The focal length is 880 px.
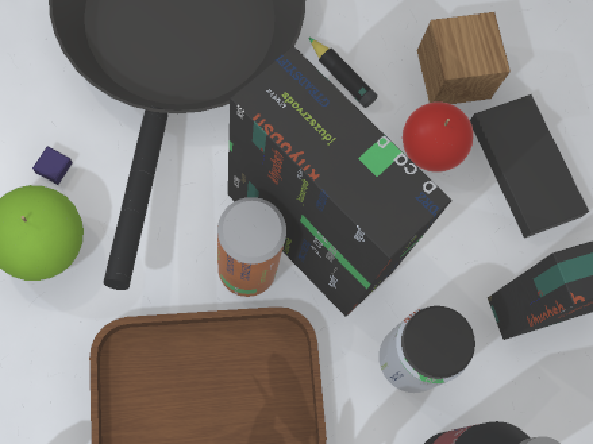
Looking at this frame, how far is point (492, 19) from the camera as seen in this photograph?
825 mm

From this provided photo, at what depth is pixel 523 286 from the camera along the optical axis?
724mm

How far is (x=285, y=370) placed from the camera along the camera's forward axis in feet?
2.548

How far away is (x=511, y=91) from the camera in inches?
34.43

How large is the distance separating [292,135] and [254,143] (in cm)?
4.5

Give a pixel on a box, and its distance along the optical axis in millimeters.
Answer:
(528, 166), 831 millimeters

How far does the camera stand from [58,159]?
2.625ft

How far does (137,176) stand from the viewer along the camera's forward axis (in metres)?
0.759

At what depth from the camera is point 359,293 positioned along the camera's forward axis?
70.5cm

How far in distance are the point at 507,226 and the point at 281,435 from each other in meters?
0.286

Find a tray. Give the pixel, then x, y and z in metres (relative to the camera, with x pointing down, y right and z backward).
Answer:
(205,400), at (0.155, -0.079, -0.764)

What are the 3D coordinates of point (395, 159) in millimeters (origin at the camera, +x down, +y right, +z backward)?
(-43, 67, -609)

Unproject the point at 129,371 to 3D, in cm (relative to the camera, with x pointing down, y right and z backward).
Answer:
(13.1, -14.6, -76.5)

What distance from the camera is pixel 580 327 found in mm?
813

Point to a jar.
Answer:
(427, 350)

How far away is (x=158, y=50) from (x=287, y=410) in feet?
1.191
